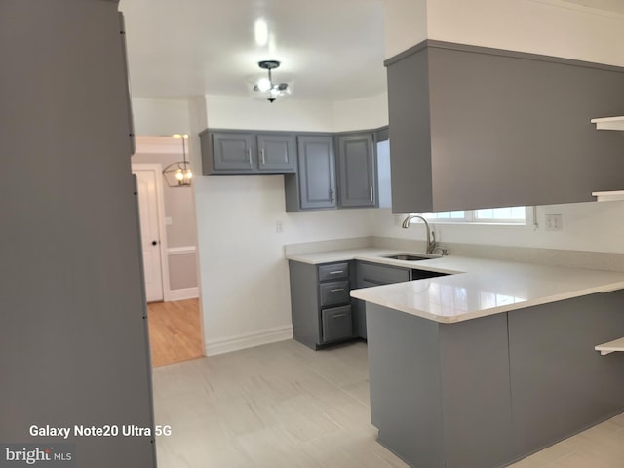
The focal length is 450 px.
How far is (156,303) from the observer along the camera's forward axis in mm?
6953

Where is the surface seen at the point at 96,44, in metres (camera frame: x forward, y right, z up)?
(1.23, -0.59, 0.52)

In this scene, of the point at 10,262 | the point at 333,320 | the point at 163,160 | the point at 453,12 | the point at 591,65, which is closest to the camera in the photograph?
the point at 10,262

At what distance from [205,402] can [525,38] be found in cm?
309

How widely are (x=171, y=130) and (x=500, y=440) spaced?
11.8 feet

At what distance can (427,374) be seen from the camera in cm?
215

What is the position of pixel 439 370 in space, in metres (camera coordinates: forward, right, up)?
(2.07, 0.59, -0.63)

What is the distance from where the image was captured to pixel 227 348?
4375 millimetres

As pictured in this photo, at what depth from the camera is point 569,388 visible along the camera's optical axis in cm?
247

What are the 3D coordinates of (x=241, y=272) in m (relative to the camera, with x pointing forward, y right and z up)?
(4.43, -0.70, -0.38)

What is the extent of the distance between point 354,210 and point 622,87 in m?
2.76

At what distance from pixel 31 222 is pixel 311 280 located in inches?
125

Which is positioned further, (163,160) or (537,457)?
(163,160)

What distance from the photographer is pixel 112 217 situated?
4.12 feet

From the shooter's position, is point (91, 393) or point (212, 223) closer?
point (91, 393)

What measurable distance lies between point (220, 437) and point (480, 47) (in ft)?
8.61

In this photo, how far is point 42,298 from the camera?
3.92ft

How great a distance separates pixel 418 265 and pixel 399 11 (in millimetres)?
1873

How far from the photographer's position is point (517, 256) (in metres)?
3.32

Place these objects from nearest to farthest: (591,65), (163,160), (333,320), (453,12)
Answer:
(453,12) → (591,65) → (333,320) → (163,160)

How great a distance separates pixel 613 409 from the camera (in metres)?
2.66

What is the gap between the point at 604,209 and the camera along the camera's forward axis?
2.79 meters

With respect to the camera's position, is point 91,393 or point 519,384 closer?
point 91,393
